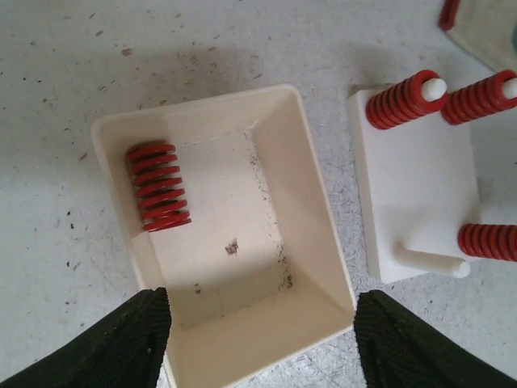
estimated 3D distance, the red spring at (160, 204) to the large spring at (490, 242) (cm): 25.9
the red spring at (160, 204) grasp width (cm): 2.8
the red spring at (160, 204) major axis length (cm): 5.2
